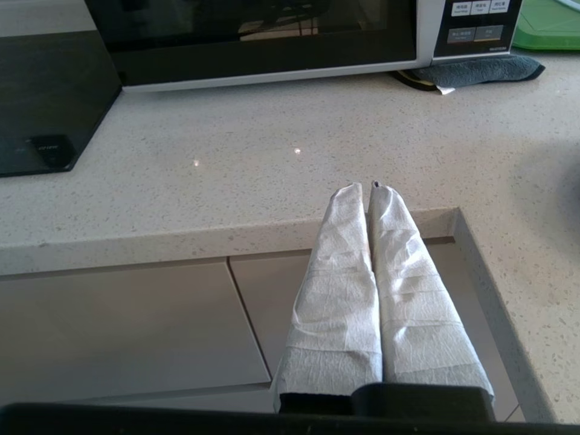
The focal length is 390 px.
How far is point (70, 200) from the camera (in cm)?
38.6
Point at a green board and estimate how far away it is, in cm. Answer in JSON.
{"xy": [556, 28], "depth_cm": 56.6}
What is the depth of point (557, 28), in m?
0.57
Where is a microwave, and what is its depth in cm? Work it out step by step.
Pixel: (183, 44)
Edges: (104, 45), (510, 45)
Span in pixels = 510 − 104 = 406 px
Actual span ≈ 48.3 cm
Distance = focal length × actual span / span in pixels = 390 × 48.3 / 406 = 46.4 cm
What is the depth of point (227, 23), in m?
0.43
